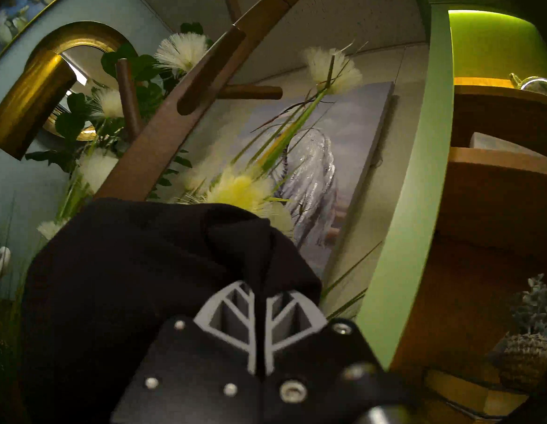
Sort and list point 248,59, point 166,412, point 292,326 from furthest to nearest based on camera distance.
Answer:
point 248,59 > point 292,326 > point 166,412

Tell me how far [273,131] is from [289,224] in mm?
634

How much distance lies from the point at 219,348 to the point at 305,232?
0.61 metres

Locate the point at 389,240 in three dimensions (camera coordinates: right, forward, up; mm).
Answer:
(143, 275, -35)

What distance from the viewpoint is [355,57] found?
111.1cm

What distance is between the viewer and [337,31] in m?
1.06

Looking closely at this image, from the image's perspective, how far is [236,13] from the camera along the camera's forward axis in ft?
1.35

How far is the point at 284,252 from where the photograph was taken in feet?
0.40

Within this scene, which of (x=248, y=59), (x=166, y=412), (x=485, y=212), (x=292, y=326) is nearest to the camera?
(x=166, y=412)

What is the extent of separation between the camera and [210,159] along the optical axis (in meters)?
1.25

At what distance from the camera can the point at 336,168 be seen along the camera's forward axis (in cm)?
73.3

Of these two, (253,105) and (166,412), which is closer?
(166,412)

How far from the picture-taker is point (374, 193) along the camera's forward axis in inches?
26.19

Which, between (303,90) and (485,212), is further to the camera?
(303,90)

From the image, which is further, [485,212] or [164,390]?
[485,212]

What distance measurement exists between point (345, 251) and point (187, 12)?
1.76 metres

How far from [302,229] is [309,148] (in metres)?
0.34

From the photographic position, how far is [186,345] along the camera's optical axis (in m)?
0.06

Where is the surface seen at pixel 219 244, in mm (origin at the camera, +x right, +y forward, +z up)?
(-29, 120, -18)

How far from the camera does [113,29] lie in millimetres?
1107

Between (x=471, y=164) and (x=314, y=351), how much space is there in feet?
1.20

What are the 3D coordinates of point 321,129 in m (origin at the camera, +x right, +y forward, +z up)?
(0.186, 0.867, 0.317)

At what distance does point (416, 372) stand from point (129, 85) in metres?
0.70
